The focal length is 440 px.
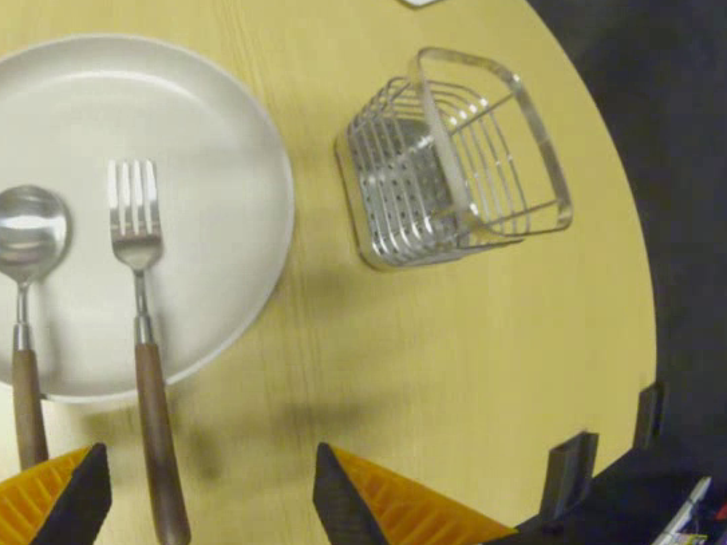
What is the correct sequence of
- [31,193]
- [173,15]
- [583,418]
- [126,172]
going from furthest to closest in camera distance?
[583,418] > [173,15] > [126,172] > [31,193]

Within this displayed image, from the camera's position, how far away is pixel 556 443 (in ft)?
1.038

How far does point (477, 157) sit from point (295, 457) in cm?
26.6

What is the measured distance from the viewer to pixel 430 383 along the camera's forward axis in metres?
0.259

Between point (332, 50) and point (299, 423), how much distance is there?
29.0 cm

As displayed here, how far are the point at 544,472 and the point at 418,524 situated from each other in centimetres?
27.8

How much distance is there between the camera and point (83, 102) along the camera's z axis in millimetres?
182

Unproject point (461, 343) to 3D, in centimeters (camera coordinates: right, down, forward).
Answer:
(6.5, 5.0, 27.7)

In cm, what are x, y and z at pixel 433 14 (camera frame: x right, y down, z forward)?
(9.5, -29.8, 37.5)

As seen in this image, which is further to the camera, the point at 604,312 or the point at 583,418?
the point at 604,312

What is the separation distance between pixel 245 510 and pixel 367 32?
15.52 inches

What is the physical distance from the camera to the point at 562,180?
7.74 inches

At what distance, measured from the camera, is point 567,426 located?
0.326m

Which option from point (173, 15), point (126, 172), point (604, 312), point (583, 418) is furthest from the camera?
point (604, 312)

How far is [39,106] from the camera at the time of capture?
0.169 meters

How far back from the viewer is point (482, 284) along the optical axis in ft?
0.974

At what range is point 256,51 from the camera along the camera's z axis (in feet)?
0.846

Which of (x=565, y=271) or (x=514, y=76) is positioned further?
(x=565, y=271)

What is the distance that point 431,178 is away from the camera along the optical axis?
0.198 meters

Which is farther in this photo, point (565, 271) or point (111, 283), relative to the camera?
point (565, 271)

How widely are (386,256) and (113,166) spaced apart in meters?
0.152

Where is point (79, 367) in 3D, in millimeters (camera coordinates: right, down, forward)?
(-121, 48, 157)

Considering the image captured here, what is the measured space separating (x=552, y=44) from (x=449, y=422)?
1.835 ft
